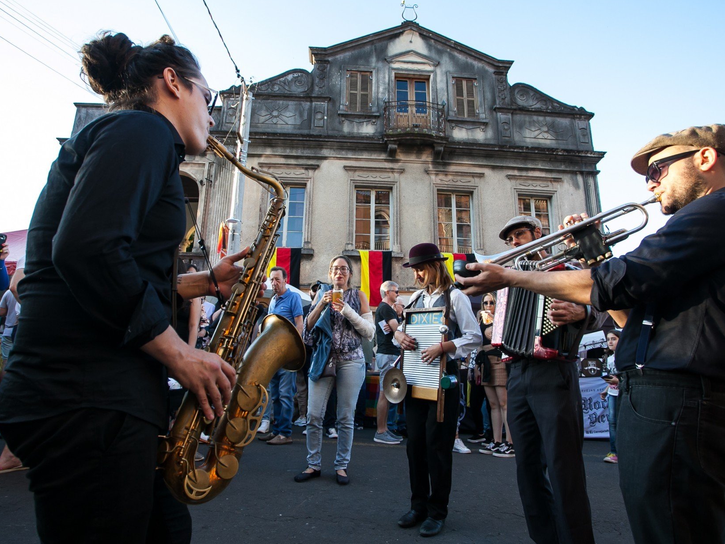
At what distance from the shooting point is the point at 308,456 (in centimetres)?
530

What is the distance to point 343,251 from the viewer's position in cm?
1494

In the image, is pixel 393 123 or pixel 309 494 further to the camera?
pixel 393 123

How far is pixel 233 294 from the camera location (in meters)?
2.46

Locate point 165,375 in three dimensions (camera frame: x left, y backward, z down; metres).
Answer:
(0.66, -1.56, 0.35)

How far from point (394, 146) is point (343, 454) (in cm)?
1247

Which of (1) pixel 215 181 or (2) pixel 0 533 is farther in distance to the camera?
(1) pixel 215 181

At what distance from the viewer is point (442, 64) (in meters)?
17.5

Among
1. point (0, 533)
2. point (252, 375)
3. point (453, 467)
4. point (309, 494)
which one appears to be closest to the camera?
point (252, 375)

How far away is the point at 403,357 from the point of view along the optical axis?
4.40m

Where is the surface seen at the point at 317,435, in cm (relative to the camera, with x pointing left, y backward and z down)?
(50, -516, 180)

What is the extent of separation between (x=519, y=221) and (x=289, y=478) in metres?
3.50

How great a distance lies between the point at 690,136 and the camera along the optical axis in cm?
230

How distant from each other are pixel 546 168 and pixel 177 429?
16.8 metres

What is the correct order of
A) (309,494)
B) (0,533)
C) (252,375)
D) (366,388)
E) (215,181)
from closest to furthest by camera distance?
(252,375) < (0,533) < (309,494) < (366,388) < (215,181)

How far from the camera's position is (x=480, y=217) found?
15.7 metres

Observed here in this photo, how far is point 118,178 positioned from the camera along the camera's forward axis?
4.36 ft

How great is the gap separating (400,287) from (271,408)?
722cm

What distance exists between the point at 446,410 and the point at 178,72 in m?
3.19

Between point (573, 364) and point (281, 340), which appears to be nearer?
point (281, 340)

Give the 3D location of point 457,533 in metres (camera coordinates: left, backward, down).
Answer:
(-0.74, -3.71, 2.04)

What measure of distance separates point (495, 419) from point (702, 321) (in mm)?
5946

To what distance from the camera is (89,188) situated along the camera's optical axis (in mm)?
1304
